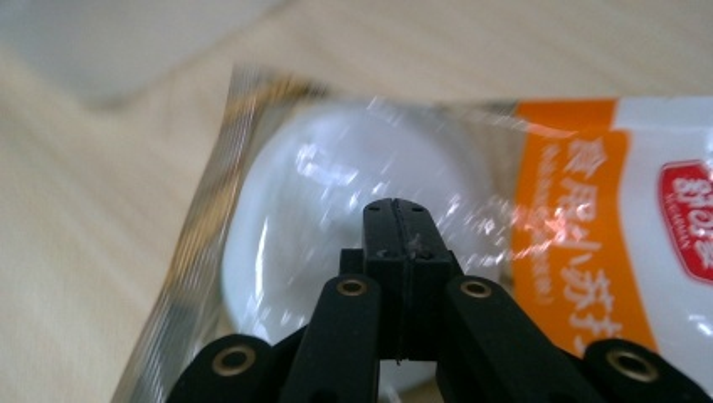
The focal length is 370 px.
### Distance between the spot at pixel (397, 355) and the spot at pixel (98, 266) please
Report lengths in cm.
11.1 cm.

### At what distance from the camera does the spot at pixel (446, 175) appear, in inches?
5.4 in.

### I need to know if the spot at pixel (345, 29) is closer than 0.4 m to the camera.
Yes.

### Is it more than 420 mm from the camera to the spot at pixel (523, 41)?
No.

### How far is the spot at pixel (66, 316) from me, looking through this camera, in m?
0.118 m.

